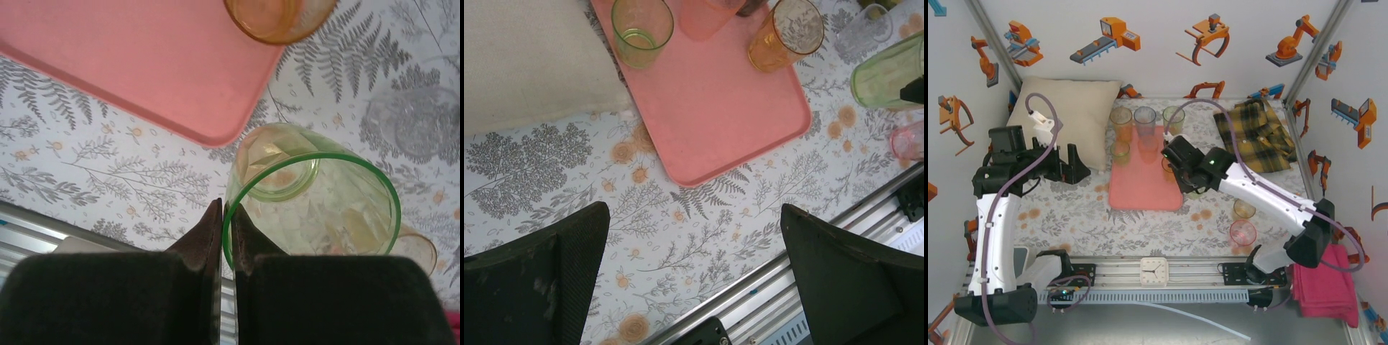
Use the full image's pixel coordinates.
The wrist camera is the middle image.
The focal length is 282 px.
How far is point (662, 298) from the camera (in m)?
0.397
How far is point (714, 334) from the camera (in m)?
0.405
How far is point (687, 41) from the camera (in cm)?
42.5
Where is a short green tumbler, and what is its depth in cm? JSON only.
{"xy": [641, 28], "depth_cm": 39.5}
